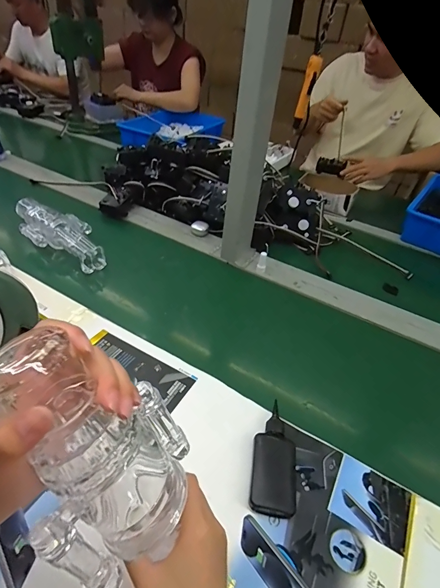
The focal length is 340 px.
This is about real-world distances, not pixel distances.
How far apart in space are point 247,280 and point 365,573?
0.74 metres

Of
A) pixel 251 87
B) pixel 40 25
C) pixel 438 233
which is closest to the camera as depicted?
pixel 251 87

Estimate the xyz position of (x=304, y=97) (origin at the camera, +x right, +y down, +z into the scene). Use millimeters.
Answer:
(259, -598, 1040)

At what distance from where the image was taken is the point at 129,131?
124.3 cm

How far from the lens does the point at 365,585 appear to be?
0.36 meters

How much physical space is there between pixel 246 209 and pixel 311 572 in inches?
23.65

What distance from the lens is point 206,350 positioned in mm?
1091

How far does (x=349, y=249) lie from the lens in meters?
0.93

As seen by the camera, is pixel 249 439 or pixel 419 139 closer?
pixel 249 439

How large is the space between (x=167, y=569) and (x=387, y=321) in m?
0.60

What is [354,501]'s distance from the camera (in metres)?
0.42

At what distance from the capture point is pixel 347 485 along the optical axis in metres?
0.44

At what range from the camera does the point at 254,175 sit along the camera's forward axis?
27.82 inches

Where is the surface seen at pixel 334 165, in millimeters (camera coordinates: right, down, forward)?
(398, -447, 1189)

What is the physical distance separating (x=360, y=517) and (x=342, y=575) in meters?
0.07

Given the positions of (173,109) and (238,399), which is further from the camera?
(173,109)

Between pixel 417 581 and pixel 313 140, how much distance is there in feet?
5.12

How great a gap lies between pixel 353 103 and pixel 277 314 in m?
0.93

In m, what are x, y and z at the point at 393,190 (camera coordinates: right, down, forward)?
(0.714, -0.424, 1.405)

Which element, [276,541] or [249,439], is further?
[249,439]

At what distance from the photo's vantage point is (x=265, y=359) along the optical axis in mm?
1051

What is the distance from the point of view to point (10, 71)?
67.15 inches

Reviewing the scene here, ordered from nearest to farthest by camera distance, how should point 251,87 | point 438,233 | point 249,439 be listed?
point 249,439 → point 251,87 → point 438,233
